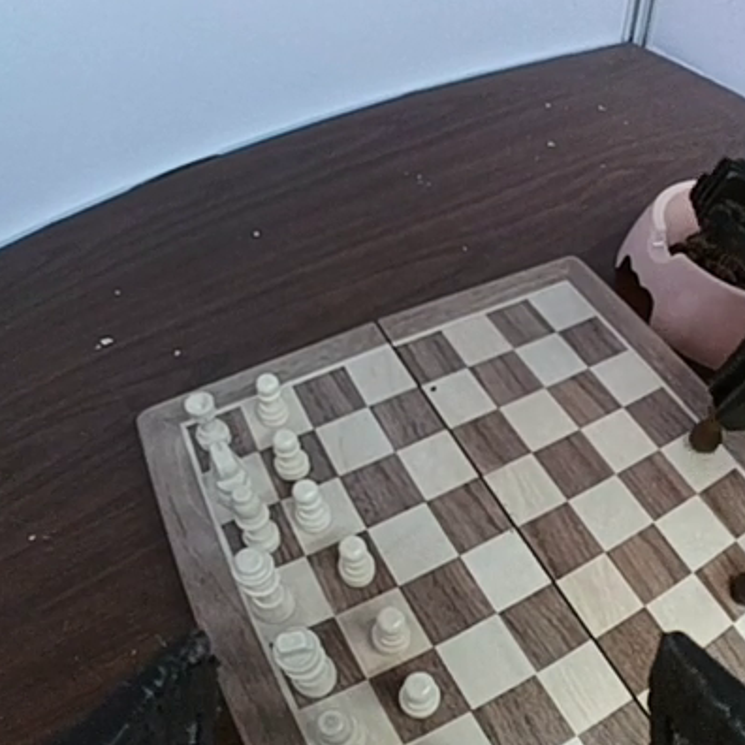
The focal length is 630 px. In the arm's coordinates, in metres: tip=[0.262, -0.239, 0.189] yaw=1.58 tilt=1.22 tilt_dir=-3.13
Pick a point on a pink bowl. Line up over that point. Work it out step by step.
Pink bowl: at (702, 315)
Going straight down, the gripper lands: below the image
Offset right in the image ~ 0.164 m
Offset up in the image ~ 0.241 m
Image right, in the arm's axes = (cos(yaw), sin(yaw)) = (cos(1.58), sin(1.58)) = (-0.009, 1.000)
Image up, in the arm's axes = (-sin(yaw), cos(yaw)) = (-1.000, -0.009)
Move = offset right * image right + offset up * image up = 0.164 * (-0.009, 1.000) + 0.241 * (-1.000, -0.009) = (-0.242, 0.162) m
New position = tip + move = (0.262, -0.239) + (-0.242, 0.162) = (0.020, -0.077) m
Length of the move = sqrt((-0.242)**2 + 0.162**2) = 0.291 m
Lined up before moving (within 0.02 m)? 0.291 >= 0.02, so no
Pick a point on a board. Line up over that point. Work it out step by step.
Board: at (493, 431)
Going straight down, the gripper lands: below the image
Offset right in the image ~ 0.030 m
Offset up in the image ~ 0.160 m
Image right, in the arm's axes = (cos(yaw), sin(yaw)) = (cos(1.58), sin(1.58)) = (-0.009, 1.000)
Image up, in the arm's axes = (-sin(yaw), cos(yaw)) = (-1.000, -0.009)
Move = offset right * image right + offset up * image up = 0.030 * (-0.009, 1.000) + 0.160 * (-1.000, -0.009) = (-0.160, 0.029) m
New position = tip + move = (0.262, -0.239) + (-0.160, 0.029) = (0.102, -0.210) m
Length of the move = sqrt((-0.160)**2 + 0.029**2) = 0.163 m
Lined up before moving (within 0.02 m)? 0.163 >= 0.02, so no
